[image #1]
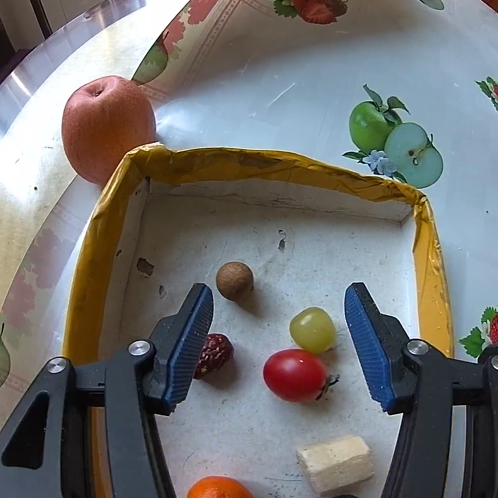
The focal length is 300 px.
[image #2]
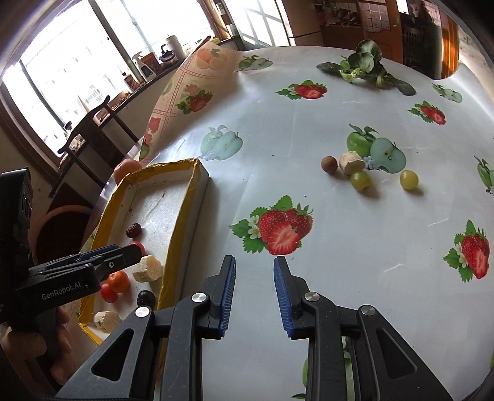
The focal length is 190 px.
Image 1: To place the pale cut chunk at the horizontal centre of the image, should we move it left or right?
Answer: left
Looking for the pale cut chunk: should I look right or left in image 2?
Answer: left
